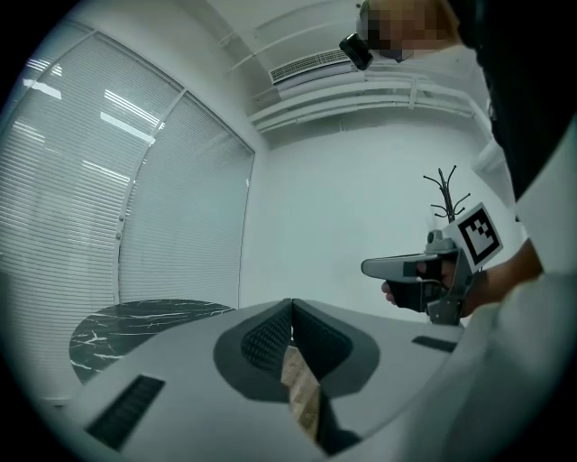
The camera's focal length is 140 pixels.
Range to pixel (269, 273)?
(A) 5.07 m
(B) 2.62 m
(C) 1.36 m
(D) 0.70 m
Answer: C
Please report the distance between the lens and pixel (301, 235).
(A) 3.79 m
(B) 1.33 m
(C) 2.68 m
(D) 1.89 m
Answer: B
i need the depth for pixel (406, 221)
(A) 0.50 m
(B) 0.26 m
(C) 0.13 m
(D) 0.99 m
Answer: D
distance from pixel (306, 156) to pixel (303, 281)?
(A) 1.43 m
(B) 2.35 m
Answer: A
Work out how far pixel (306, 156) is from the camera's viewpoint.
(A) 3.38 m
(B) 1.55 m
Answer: B
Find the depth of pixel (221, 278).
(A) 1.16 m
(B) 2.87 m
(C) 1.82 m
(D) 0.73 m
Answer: A
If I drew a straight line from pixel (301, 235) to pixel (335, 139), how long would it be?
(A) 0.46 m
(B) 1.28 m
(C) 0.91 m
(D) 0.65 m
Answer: B
